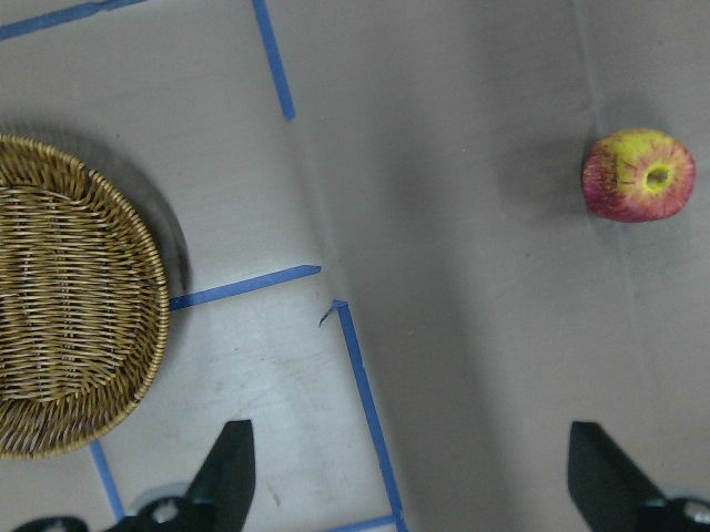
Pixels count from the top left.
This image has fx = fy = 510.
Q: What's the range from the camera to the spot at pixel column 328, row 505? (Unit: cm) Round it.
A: 45
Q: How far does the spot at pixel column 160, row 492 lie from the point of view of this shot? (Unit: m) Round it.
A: 0.45
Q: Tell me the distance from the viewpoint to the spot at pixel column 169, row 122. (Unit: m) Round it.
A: 0.41
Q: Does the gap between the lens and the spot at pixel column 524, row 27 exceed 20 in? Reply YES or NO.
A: NO
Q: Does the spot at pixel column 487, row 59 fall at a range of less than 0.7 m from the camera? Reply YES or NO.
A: YES
